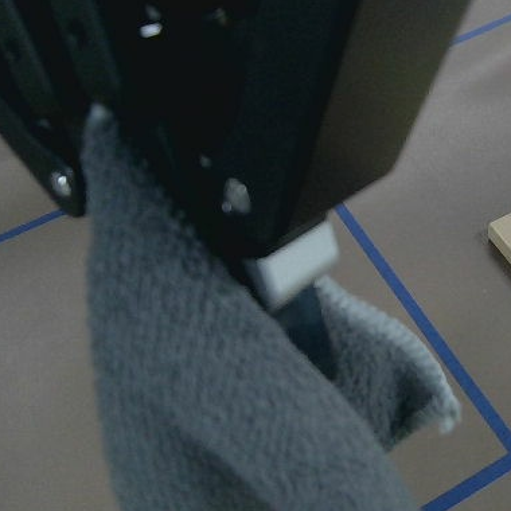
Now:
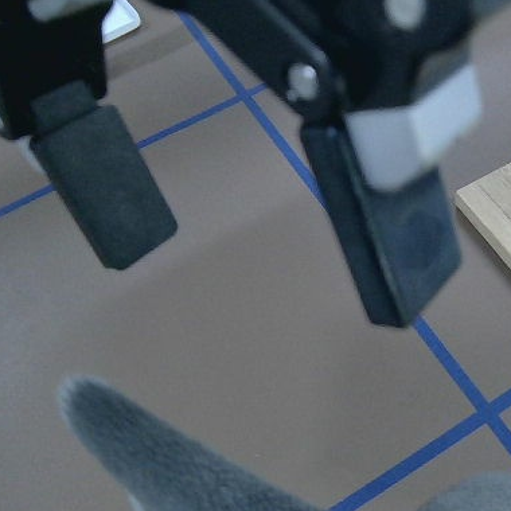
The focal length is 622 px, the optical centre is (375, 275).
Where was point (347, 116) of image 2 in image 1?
moved
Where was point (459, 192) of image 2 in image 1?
[492, 225]
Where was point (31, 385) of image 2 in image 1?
[48, 405]
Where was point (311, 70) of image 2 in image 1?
moved
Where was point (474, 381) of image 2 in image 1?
[505, 421]
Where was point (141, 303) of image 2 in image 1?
hidden
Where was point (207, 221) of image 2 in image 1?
hidden
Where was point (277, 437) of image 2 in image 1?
hidden
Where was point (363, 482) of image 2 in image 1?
out of view
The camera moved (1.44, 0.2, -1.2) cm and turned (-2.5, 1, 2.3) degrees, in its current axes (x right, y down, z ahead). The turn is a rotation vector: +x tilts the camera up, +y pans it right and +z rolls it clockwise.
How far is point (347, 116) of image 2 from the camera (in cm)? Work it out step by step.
Same point in image 1: it moved, so can't triangulate
Depth ≈ 10.5 cm
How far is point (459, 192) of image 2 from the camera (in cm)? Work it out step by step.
Same point in image 1: (492, 225)
Lens distortion: small
Without the rotation = (492, 225) rotated by (2.5, -1, -2.3) degrees = (479, 193)
Parallax in x = 479 − 459 = 20 px
Pixels from centre = 479 − 375 = 104 px
Depth = (focal length × move right − pixels from centre × move ahead) / parallax = (622 × 1.44 − 104 × (-1.2)) / 20 = (895.68 − (-124.8)) / 20 = 1020.48 / 20 = 51.0 cm
